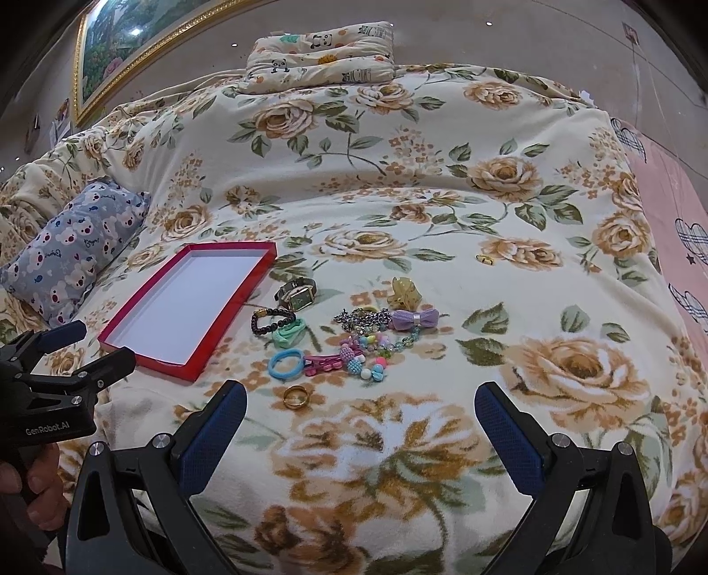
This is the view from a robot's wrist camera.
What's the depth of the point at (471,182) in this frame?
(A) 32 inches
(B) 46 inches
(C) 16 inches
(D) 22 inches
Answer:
(D)
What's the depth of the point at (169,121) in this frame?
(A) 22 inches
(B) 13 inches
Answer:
(A)
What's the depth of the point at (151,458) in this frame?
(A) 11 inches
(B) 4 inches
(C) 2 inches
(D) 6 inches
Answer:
(C)
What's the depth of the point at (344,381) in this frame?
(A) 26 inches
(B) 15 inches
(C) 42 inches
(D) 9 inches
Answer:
(D)
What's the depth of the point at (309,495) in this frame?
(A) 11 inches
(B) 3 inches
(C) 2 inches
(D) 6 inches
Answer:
(D)
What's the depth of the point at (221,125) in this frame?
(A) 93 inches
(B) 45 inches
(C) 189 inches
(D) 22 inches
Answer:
(D)
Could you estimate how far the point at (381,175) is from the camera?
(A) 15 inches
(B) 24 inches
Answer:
(B)
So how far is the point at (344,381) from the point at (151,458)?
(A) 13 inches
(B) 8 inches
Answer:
(B)
